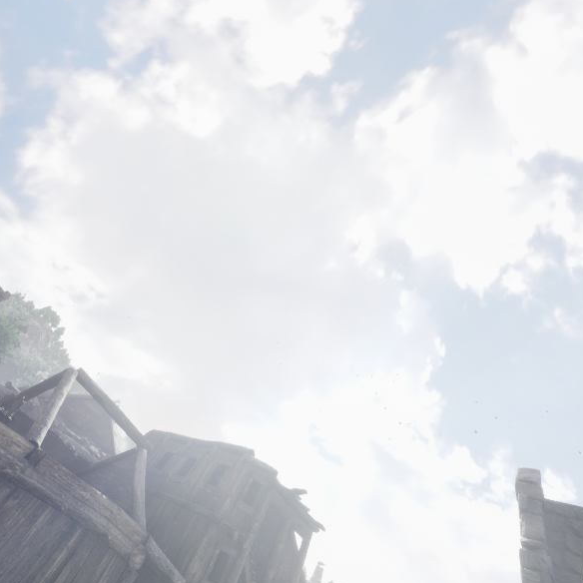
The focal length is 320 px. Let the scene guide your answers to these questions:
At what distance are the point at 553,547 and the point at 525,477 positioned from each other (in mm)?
1856

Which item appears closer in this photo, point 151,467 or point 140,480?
point 140,480

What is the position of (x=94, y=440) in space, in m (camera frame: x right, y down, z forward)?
(-15.88, 12.18, 26.28)

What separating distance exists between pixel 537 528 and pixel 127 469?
1486 centimetres

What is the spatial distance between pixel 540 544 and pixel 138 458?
14.5m

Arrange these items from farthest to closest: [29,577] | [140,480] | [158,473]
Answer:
[158,473]
[140,480]
[29,577]

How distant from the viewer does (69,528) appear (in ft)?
29.8

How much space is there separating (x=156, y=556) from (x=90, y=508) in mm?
2890

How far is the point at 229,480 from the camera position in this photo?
1435 centimetres

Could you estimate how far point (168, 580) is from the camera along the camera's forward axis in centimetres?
1073

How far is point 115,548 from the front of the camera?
9.75 metres

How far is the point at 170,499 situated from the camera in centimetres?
1495

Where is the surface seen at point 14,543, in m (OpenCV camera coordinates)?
(-6.93, 6.36, 8.19)

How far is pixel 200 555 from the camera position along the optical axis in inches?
482

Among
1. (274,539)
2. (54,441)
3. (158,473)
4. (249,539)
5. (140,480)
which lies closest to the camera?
(140,480)

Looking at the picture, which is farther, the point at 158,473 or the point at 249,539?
the point at 158,473

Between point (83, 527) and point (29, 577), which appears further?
point (83, 527)

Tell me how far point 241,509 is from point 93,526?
6.49m

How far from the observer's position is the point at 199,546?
12446 millimetres

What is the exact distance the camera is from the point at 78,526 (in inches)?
361

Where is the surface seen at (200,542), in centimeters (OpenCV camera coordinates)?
(-354, 989, 1257)

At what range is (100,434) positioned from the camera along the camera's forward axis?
2667 centimetres

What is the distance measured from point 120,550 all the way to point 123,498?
308 cm
